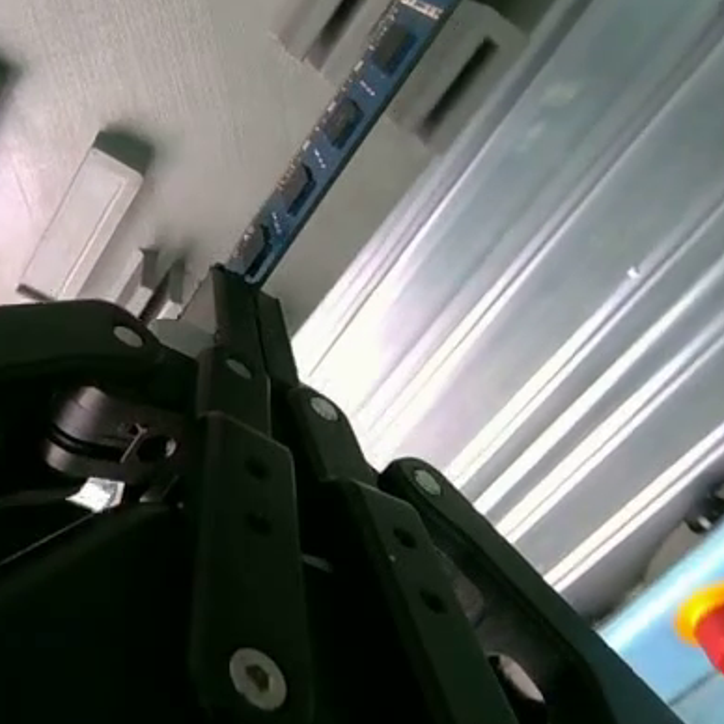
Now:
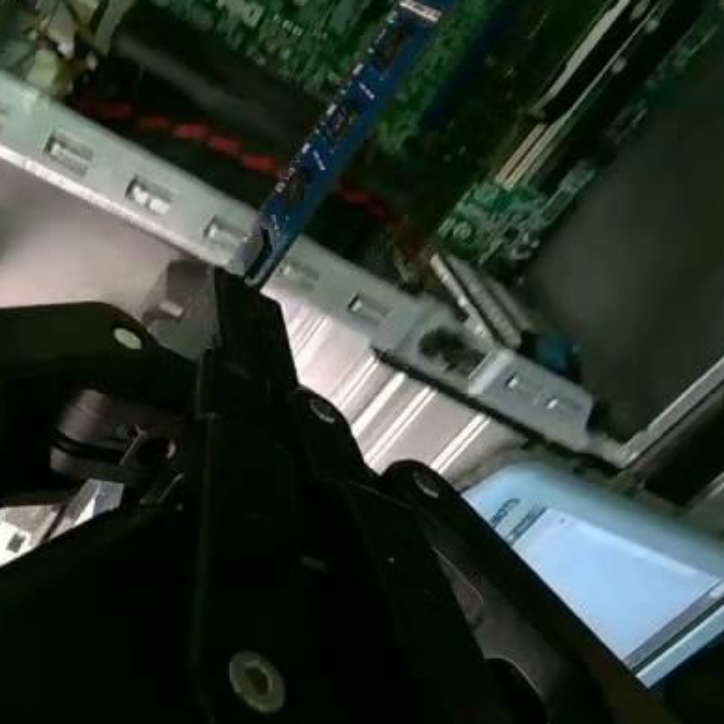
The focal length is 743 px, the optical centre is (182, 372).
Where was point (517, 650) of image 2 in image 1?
on the gripper
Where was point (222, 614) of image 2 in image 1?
on the gripper
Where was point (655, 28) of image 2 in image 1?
out of view
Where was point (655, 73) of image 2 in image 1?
out of view
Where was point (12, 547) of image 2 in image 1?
hidden
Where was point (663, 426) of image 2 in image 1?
out of view
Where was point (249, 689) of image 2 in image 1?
on the gripper
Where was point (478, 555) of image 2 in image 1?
on the gripper
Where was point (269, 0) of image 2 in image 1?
out of view
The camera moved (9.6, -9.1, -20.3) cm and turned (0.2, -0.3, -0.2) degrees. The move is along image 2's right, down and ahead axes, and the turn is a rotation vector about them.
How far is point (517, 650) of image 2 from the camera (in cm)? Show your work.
Same point in image 1: it moves with the camera, so can't triangulate
Depth by eye ≈ 10.3 cm
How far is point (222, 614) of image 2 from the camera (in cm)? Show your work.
Same point in image 1: it moves with the camera, so can't triangulate
Depth by eye ≈ 7.2 cm
